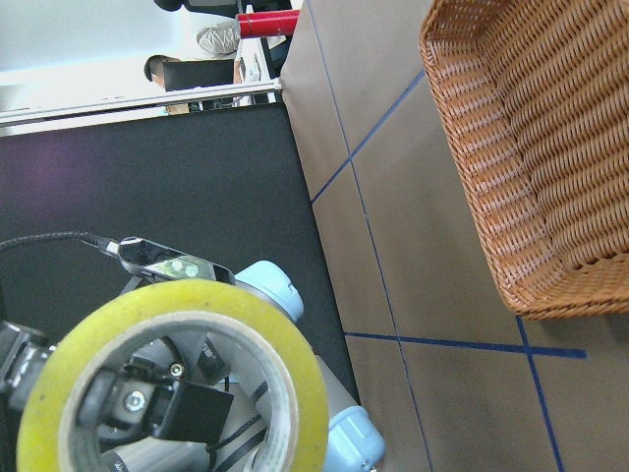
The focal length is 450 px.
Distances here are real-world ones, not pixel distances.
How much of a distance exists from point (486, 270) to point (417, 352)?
1.046 feet

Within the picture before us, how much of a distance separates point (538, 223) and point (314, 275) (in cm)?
90.3

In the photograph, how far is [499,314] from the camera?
1.975 feet

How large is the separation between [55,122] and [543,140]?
1284 mm

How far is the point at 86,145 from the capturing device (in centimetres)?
127.8

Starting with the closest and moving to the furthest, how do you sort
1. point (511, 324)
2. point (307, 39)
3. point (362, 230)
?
point (511, 324), point (362, 230), point (307, 39)

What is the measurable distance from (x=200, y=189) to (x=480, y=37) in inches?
38.02

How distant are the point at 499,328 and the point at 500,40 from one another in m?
0.359

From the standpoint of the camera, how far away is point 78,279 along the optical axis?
1191 mm

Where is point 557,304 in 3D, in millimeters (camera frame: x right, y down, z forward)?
(219, 63, 410)

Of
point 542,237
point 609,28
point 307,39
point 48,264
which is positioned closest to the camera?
point 609,28

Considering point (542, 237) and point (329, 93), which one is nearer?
point (542, 237)

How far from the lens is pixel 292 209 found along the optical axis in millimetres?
1365

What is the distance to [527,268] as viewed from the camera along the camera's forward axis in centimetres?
47.6

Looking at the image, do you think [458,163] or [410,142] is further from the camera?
[410,142]

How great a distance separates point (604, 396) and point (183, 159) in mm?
1164

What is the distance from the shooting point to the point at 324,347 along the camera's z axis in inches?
51.40

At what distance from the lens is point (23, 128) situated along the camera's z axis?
49.57 inches

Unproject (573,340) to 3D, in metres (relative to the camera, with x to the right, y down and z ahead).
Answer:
(0.276, 0.114, 0.487)

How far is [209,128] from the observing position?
53.40 inches

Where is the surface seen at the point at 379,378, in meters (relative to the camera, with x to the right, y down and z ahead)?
(0.157, 0.351, 1.111)

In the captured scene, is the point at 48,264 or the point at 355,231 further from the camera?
the point at 48,264

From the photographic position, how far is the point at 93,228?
4.074ft
